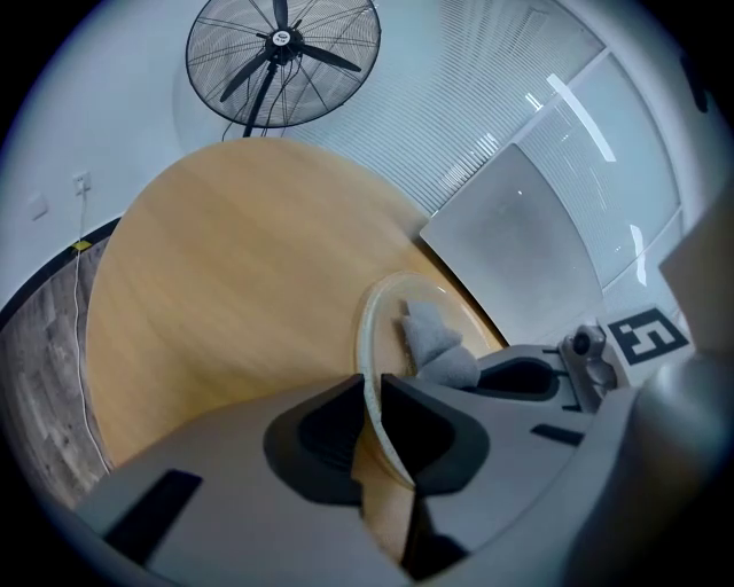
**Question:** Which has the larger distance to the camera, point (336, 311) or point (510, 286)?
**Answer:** Point (510, 286)

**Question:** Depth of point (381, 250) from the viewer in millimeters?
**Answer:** Around 235 mm

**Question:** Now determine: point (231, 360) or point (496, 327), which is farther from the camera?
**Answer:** Point (496, 327)

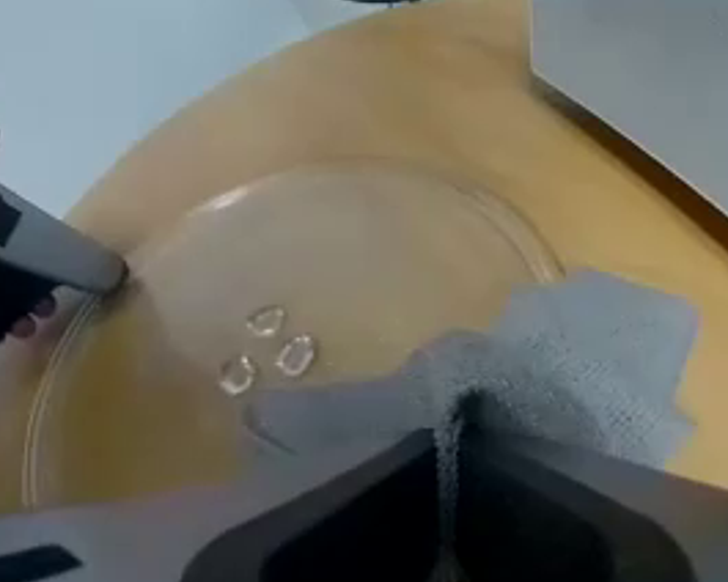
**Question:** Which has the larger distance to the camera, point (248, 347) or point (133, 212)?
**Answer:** Point (133, 212)

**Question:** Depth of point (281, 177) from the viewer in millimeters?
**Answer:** Around 263 mm

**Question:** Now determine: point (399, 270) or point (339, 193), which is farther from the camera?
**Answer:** Point (339, 193)

